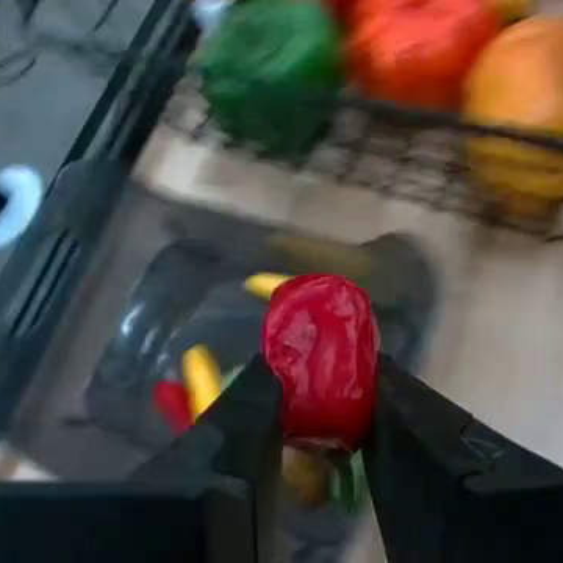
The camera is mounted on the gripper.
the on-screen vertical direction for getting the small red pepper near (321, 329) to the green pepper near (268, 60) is up
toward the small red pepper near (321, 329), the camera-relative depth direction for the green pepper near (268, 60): closer
